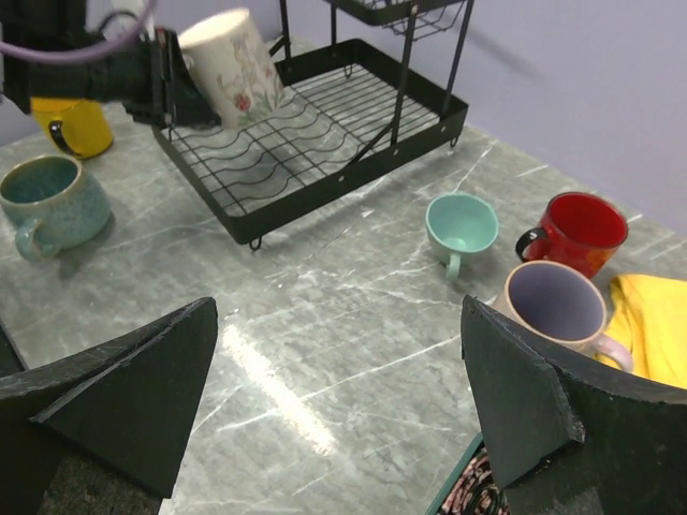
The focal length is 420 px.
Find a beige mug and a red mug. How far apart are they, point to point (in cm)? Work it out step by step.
Beige mug: at (232, 70), depth: about 49.0 cm
Red mug: at (581, 231), depth: about 51.5 cm
Gap in the image plane: about 46.2 cm
Depth gap = 51.5 - 49.0 = 2.5 cm
Distance = sqrt(gap in the image plane^2 + depth gap^2) = sqrt(46.2^2 + 2.5^2) = 46.3 cm
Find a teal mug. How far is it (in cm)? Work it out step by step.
Position in the image: (56, 204)
Opposite edges: (32, 159), (72, 246)
Size in the image = sqrt((72 - 32)^2 + (246 - 159)^2) = 96 px
Actual size: about 11.9 cm
Depth = focal length * actual size / size in the image = 420 * 11.9 / 96 = 52.1 cm
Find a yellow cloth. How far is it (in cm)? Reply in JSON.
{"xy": [649, 321], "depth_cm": 44.7}
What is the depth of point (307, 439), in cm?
40.0
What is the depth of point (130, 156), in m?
0.655
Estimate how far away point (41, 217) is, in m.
0.473
